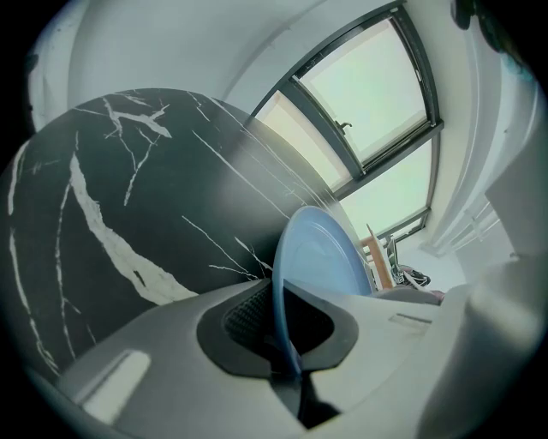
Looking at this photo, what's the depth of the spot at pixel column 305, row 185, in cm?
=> 32.2
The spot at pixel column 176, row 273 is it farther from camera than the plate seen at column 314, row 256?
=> No.
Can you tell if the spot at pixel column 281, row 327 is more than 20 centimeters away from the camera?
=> No.
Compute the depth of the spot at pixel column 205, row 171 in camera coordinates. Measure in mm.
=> 125
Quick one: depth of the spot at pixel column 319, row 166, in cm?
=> 90.2
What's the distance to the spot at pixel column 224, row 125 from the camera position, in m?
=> 0.204
